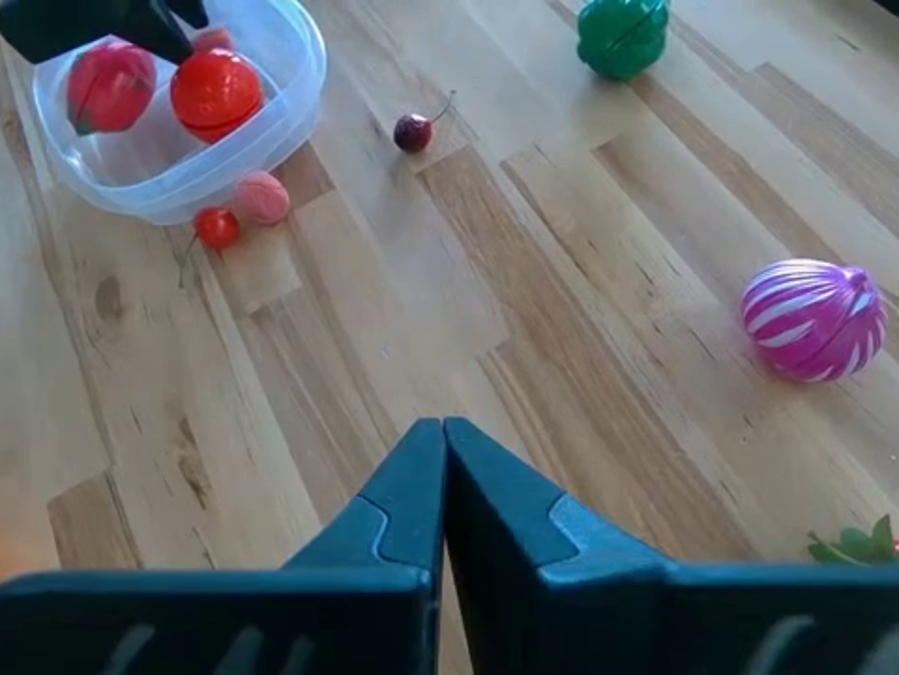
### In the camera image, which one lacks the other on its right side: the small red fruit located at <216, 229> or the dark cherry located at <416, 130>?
The dark cherry.

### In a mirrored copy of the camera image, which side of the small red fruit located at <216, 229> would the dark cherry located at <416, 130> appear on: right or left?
Left.

